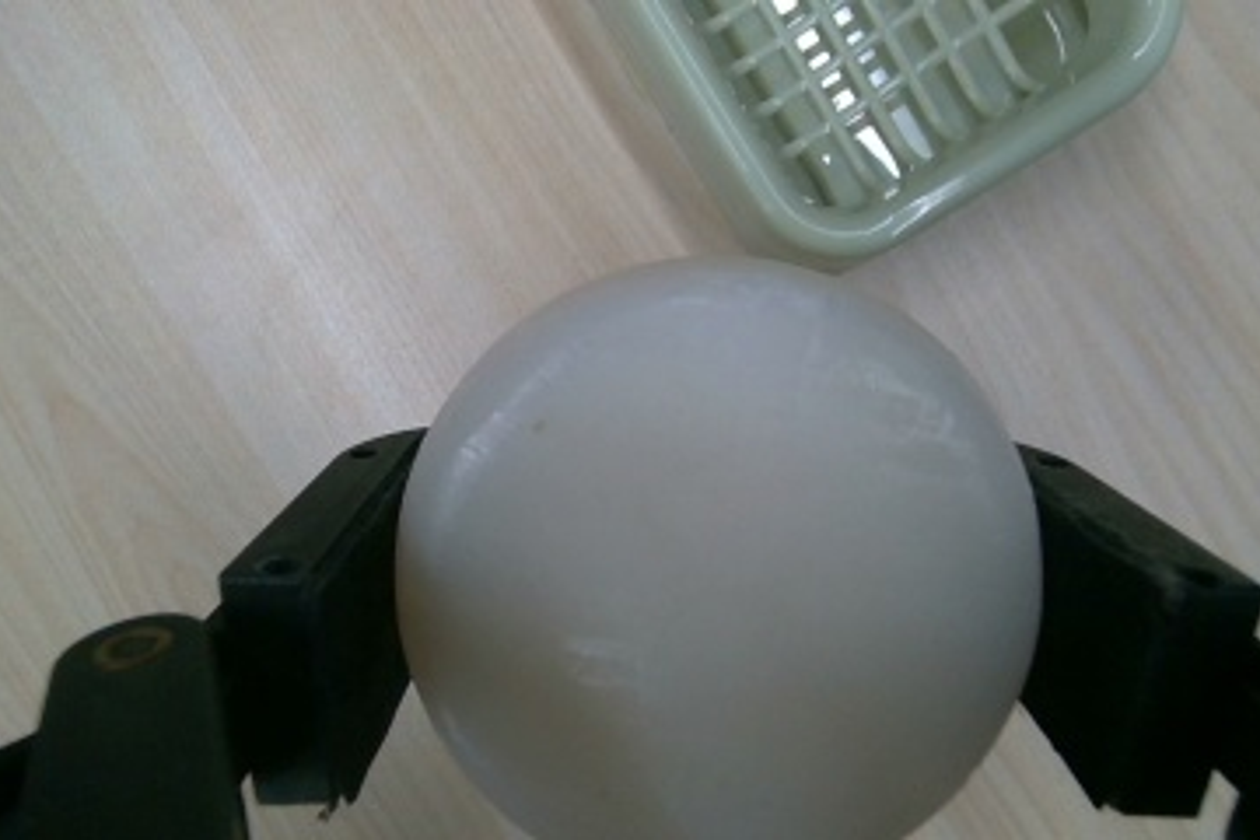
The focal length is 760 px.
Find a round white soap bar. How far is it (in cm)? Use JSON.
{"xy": [719, 568], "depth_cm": 7.2}
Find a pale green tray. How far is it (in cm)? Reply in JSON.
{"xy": [852, 110], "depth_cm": 16.2}
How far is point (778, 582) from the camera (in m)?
0.071
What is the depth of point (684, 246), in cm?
17.4
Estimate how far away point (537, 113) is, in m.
0.171
